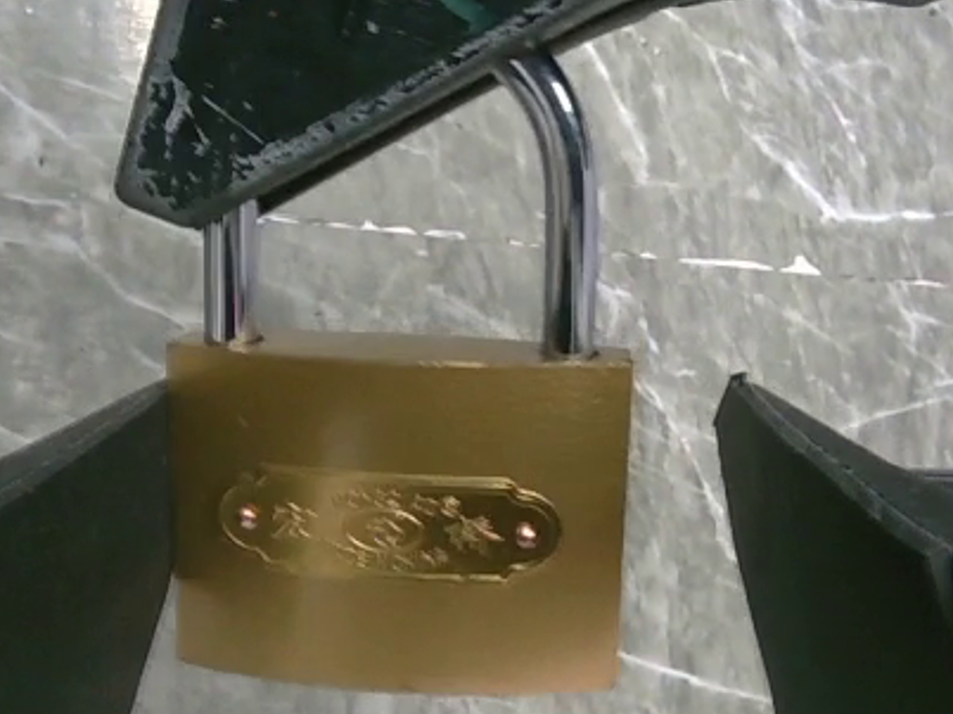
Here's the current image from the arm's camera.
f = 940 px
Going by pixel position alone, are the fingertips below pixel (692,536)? No.
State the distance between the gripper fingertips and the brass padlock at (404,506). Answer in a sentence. The Euclidean distance from the gripper fingertips to the brass padlock is 2.5 cm.
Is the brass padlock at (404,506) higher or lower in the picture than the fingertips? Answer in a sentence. The brass padlock at (404,506) is lower in the picture.
